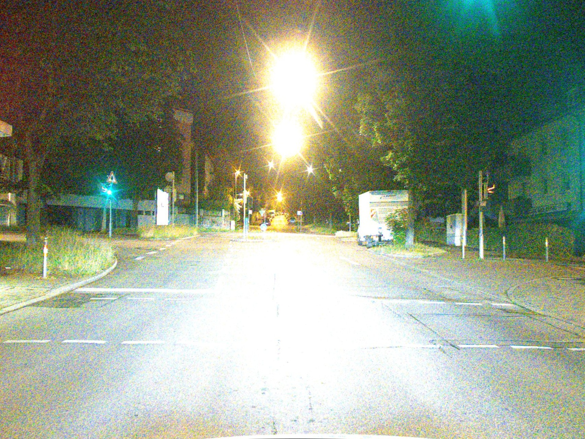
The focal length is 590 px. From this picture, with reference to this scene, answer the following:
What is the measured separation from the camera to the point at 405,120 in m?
26.1

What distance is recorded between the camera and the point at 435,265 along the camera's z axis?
67.6 feet

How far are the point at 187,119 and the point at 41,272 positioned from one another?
59.4m

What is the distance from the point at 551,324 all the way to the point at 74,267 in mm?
11057

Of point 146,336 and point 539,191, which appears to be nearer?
point 146,336

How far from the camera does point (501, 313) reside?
33.3ft

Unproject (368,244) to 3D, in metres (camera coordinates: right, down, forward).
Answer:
(4.30, 1.34, 33.44)

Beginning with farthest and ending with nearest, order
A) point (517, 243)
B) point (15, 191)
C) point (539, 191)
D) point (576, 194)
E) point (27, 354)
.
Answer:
point (15, 191) → point (539, 191) → point (576, 194) → point (517, 243) → point (27, 354)

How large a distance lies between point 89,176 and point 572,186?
111ft

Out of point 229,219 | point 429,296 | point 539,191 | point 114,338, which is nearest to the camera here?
point 114,338

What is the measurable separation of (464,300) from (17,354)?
328 inches

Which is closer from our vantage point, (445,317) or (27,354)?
(27,354)

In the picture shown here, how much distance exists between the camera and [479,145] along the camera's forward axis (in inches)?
1067

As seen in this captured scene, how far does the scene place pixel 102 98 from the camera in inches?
804

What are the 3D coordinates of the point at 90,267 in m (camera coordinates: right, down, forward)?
(-5.11, 1.15, 14.95)

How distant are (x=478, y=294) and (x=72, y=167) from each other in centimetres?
3544

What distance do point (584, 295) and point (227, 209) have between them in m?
65.4

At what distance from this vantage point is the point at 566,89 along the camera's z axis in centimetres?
3990

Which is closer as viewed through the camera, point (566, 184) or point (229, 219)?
point (566, 184)

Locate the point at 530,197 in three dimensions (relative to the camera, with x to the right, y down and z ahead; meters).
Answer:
(17.72, -1.53, 43.81)

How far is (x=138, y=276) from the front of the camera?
15.5 m

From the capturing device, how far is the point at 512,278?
51.2 feet

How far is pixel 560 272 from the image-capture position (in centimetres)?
1718
